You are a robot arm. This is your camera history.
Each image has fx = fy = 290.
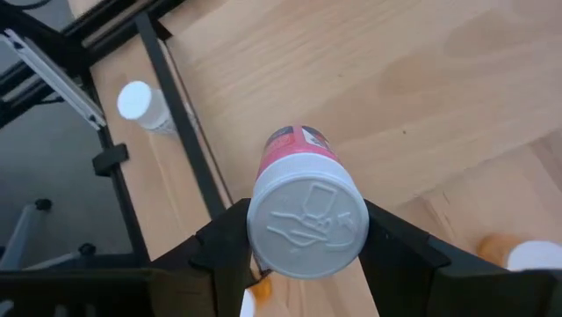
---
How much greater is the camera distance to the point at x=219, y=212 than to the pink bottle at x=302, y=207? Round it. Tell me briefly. Around 3 in, I think.
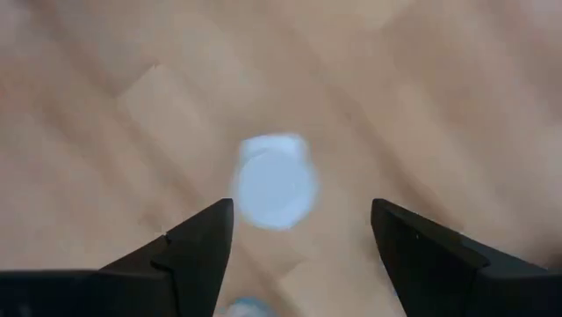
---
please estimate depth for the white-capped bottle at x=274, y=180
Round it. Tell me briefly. The camera is 5 in from the white-capped bottle at x=274, y=180.
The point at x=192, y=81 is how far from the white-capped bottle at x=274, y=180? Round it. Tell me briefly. The distance is about 5 in.
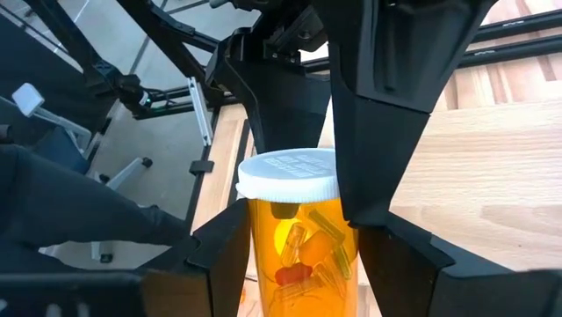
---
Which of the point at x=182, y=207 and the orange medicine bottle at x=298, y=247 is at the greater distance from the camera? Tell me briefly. The point at x=182, y=207 is the farther one.
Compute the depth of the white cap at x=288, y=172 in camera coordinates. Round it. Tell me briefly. Roughly 4 in from the viewpoint.
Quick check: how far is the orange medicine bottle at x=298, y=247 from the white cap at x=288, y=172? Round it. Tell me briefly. My estimate is 1 in.
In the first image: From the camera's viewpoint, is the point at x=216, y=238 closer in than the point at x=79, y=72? Yep.
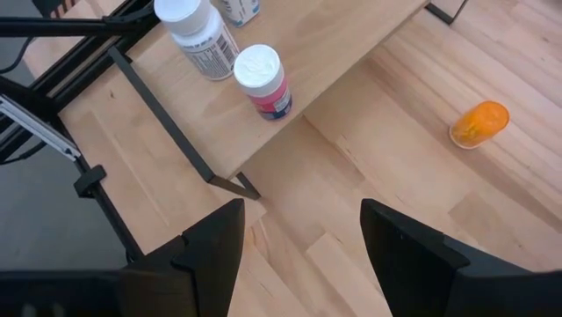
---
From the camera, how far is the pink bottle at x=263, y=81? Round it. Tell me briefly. Depth: 9 in.
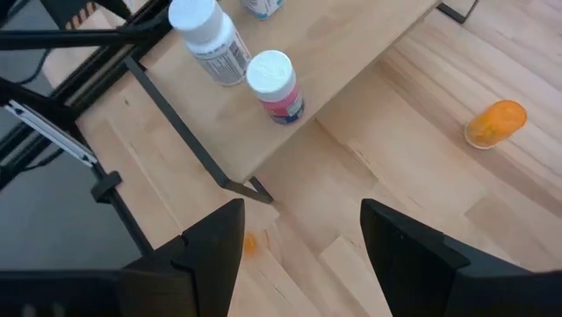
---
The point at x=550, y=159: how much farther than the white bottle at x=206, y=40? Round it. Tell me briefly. Around 4 in, I think.
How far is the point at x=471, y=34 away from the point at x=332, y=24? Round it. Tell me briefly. That's roughly 10 in.
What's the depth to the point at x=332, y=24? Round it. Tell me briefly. I'd say 12 in.
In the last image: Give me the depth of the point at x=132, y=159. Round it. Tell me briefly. Around 20 in.
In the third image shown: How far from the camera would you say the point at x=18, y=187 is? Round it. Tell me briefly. Approximately 26 in.
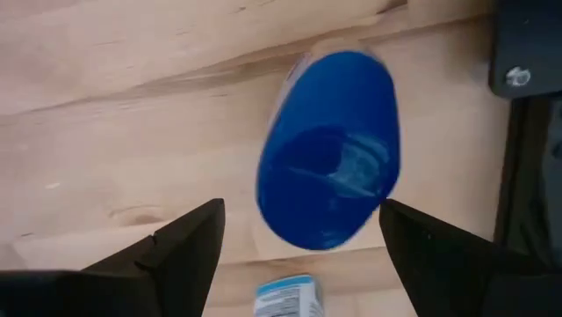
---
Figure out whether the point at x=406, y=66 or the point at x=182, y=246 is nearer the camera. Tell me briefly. Looks like the point at x=182, y=246.
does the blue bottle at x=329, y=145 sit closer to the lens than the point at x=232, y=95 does Yep.
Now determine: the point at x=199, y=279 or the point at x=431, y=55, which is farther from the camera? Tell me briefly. The more distant is the point at x=431, y=55.
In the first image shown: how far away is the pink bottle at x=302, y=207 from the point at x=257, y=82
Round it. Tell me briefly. It comes to 6 in.
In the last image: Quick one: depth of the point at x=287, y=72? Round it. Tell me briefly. I'd estimate 6 in.
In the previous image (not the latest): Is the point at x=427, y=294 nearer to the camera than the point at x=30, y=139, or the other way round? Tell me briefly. That would be the point at x=427, y=294.
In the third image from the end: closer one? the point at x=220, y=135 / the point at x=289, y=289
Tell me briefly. That's the point at x=220, y=135.
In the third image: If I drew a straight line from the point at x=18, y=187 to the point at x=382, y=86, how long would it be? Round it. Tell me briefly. I get 35 in.
